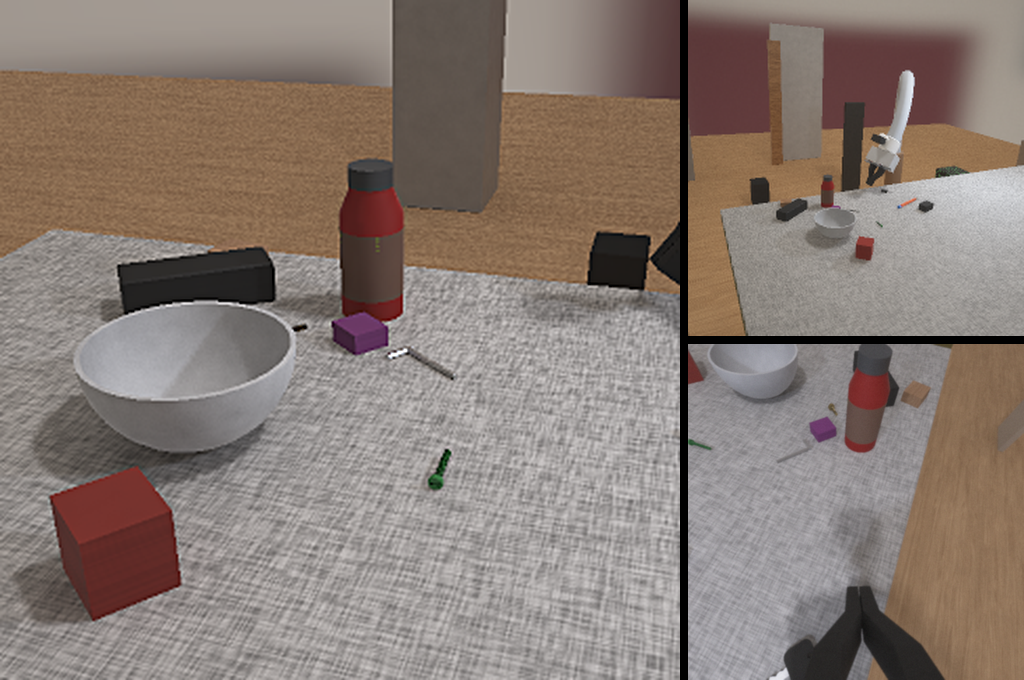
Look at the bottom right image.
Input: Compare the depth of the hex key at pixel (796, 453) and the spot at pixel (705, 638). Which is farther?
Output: hex key at pixel (796, 453)
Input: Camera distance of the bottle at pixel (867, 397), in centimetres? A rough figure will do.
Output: 19
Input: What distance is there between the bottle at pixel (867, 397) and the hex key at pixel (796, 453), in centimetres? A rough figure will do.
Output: 11
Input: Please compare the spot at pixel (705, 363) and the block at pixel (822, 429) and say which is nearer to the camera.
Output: block at pixel (822, 429)
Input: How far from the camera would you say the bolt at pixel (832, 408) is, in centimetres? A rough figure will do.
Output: 28
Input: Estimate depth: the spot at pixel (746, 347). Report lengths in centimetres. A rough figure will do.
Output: 28
